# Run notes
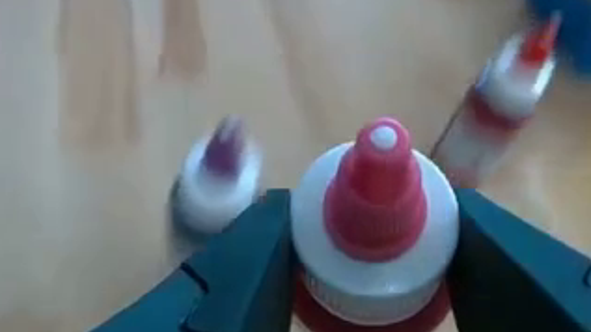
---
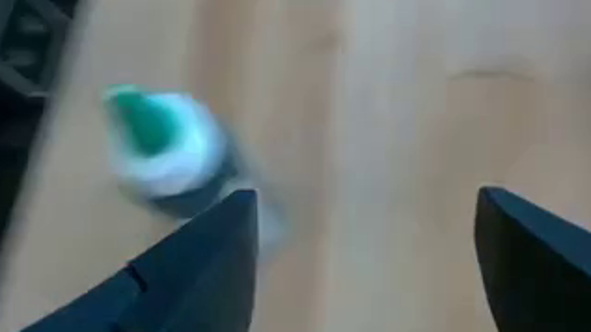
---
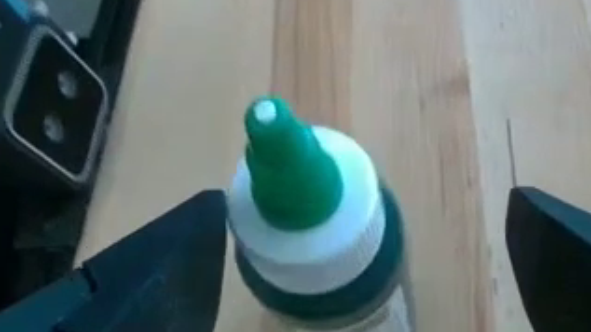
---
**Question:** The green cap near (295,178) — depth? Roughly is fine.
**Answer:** Approximately 9 cm.

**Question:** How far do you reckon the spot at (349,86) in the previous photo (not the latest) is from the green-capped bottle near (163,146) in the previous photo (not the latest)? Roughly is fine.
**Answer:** Close to 13 cm.

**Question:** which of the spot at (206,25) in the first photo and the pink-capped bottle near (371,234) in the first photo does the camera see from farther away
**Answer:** The spot at (206,25) in the first photo, it's more distant.

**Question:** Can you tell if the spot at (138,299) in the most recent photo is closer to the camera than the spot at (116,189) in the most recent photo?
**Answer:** Yes.

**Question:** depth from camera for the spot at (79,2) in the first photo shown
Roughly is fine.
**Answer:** 39 cm or so.

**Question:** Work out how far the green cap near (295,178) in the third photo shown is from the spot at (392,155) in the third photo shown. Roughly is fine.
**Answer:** Roughly 12 cm in a straight line.

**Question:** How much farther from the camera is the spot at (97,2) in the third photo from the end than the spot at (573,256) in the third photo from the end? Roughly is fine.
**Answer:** Approximately 31 cm.

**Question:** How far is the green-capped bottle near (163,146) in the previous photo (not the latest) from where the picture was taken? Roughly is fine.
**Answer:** About 17 cm.

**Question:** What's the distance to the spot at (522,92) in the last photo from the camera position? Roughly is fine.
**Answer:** The camera is 21 cm from the spot at (522,92) in the last photo.

